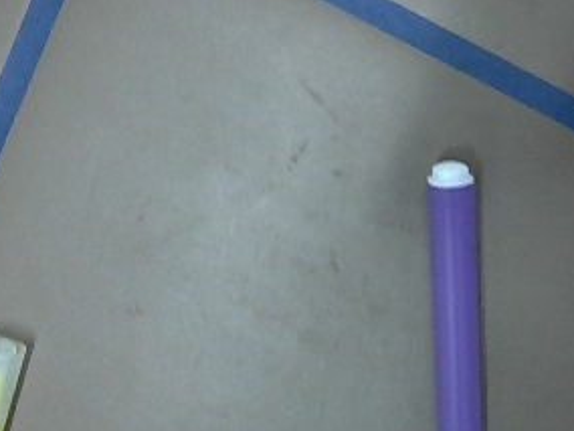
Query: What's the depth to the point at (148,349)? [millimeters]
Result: About 346 millimeters.
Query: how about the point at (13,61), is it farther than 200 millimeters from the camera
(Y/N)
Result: Y.
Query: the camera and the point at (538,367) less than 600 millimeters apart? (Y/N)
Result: Y.
